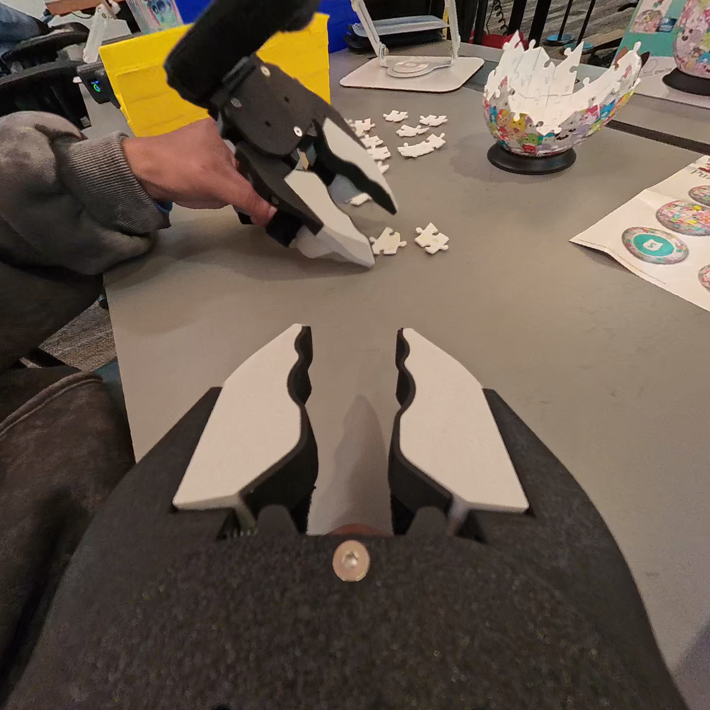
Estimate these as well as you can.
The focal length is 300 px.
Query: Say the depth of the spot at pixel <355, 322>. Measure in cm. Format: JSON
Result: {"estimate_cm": 22.9}
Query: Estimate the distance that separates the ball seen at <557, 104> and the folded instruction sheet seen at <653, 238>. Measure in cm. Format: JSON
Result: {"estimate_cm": 20.6}
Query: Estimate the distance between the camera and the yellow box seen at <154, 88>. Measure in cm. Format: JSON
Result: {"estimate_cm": 35.5}
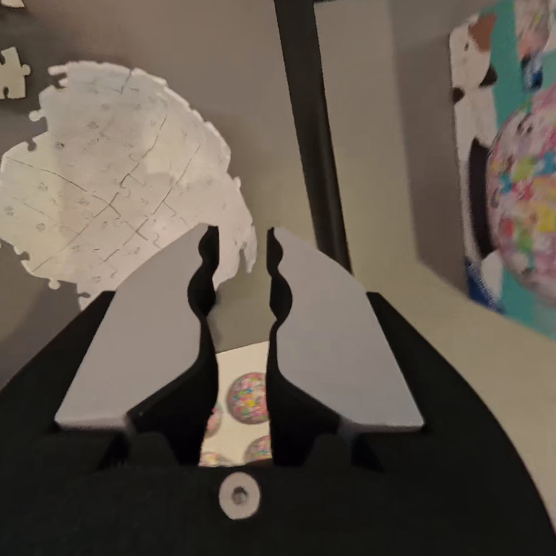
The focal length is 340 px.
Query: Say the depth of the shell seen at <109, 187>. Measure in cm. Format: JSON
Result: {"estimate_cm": 20.7}
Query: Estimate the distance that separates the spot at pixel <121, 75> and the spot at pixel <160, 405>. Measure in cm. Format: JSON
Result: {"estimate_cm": 15.0}
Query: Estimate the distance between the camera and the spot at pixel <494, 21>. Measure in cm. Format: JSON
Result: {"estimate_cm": 19.4}
